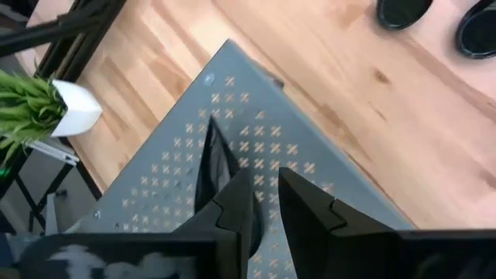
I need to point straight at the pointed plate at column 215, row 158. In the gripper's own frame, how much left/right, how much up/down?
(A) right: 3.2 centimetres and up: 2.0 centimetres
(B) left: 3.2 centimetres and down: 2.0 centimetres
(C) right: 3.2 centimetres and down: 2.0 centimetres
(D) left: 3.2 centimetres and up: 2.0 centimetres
B
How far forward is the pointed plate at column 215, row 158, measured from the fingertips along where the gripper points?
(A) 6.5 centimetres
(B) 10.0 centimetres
A
